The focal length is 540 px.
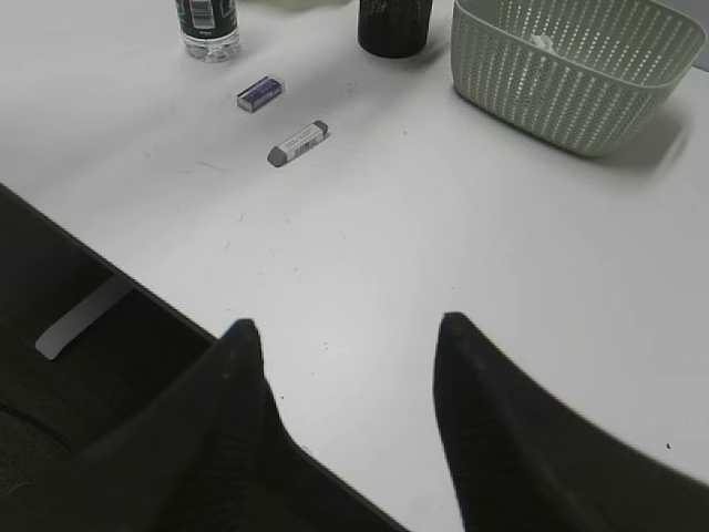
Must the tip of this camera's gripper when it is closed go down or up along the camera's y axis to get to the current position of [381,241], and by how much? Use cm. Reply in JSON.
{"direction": "up", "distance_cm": 2.9}

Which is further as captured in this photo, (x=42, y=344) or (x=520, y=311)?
(x=42, y=344)

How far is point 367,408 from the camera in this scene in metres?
0.343

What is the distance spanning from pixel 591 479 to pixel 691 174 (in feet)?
1.676

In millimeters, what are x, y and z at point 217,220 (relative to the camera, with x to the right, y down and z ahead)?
(-112, -21, 436)

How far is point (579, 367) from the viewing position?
36.4 centimetres

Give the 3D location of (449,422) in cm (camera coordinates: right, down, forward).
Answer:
(1.8, 3.6, 10.9)

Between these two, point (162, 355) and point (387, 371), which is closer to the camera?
point (387, 371)

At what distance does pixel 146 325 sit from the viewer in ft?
3.869

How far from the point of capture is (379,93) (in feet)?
1.803

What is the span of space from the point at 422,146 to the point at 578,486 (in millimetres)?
456

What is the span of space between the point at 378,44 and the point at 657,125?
29.1cm

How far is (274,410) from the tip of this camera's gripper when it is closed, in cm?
23.4

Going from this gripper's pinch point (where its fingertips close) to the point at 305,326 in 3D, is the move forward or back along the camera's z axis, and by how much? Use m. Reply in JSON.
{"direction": "forward", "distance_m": 0.257}

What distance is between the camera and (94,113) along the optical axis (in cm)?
51.2

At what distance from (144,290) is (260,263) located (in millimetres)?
85

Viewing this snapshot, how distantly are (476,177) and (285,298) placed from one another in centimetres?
20.4

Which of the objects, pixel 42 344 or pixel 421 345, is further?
pixel 42 344

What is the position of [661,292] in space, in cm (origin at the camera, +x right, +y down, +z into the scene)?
(22.5, 3.4, 40.5)

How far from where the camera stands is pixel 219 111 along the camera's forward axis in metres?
0.522

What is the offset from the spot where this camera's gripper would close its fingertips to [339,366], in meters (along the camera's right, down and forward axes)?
(-0.010, 0.054, 0.239)

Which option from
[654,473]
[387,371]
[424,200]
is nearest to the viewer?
[654,473]

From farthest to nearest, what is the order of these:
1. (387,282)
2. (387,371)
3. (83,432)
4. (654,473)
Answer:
(83,432) → (387,282) → (387,371) → (654,473)

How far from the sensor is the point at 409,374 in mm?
358

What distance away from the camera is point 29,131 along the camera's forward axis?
49.4cm

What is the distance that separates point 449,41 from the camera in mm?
612

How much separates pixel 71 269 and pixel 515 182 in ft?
3.680
